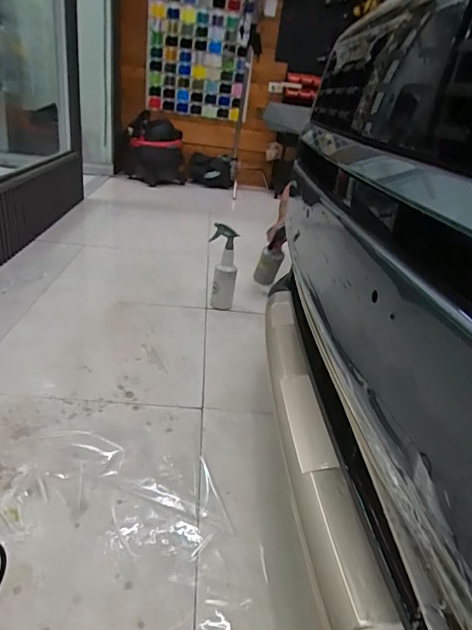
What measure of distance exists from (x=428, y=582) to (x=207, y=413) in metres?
0.79

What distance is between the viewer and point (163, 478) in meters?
0.91

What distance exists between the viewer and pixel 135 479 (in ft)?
2.96

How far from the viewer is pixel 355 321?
45.5 cm

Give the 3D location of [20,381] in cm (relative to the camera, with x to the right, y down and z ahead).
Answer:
(-55.6, 17.2, 116.0)

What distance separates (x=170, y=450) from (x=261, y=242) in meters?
0.93

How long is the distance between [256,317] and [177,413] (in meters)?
0.60

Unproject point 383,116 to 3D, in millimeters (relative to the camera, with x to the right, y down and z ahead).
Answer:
(179, -241, 546)

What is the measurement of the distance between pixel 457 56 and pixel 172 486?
82.6 centimetres

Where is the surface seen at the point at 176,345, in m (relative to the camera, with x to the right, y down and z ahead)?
(-0.175, 0.089, 1.324)

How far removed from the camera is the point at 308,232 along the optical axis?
747mm

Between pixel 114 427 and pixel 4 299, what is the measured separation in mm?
845

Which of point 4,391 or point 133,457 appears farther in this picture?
point 4,391

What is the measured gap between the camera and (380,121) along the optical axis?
54.9 centimetres

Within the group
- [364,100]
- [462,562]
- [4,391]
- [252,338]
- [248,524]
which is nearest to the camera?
[462,562]

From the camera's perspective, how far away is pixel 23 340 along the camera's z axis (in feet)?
4.59

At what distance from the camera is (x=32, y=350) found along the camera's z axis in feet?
4.37

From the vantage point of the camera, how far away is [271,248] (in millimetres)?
1641

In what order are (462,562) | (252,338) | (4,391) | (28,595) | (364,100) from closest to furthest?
(462,562)
(364,100)
(28,595)
(4,391)
(252,338)

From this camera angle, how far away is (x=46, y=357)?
1285 mm

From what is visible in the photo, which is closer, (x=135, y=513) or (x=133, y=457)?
(x=135, y=513)

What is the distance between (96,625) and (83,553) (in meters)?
0.13

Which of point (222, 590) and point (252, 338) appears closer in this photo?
point (222, 590)
